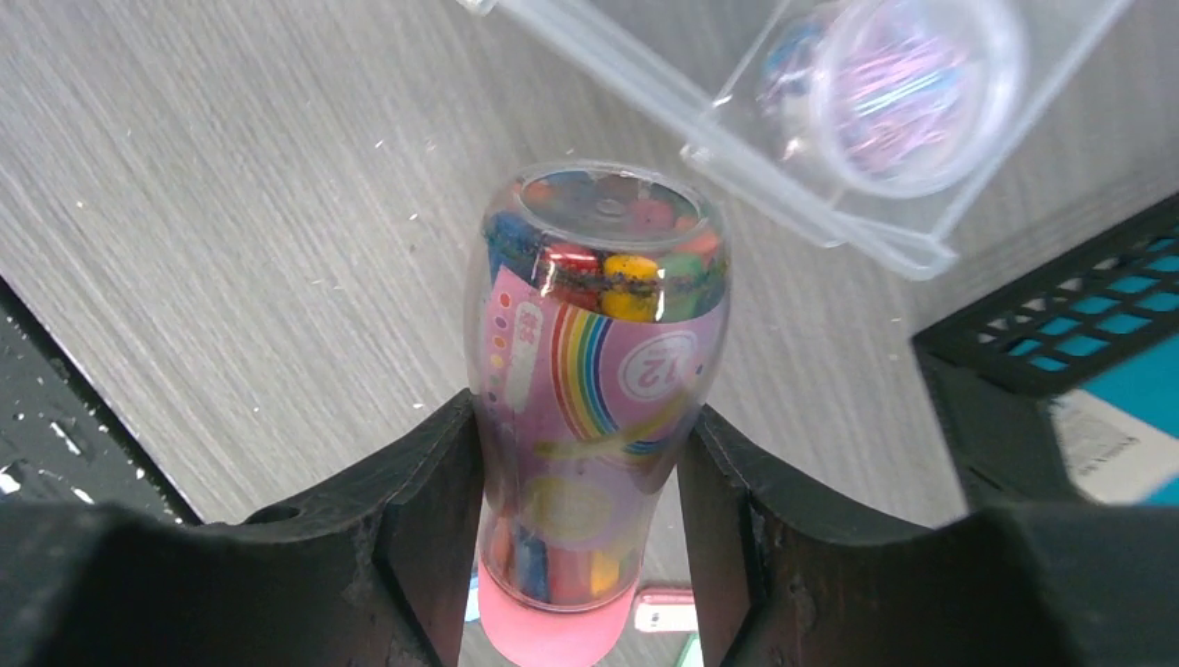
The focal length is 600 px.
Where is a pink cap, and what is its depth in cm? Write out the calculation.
Position in the image: (538, 638)
Endpoints: (480, 609), (620, 633)
Apparent size = √((620 - 480)² + (633 - 609)²) = 142 px
True size ≈ 3.6 cm
Distance = focal length × true size / apparent size = 600 × 3.6 / 142 = 15.2 cm
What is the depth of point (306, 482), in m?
0.31
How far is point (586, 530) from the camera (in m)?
0.13
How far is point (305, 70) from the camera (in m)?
0.26
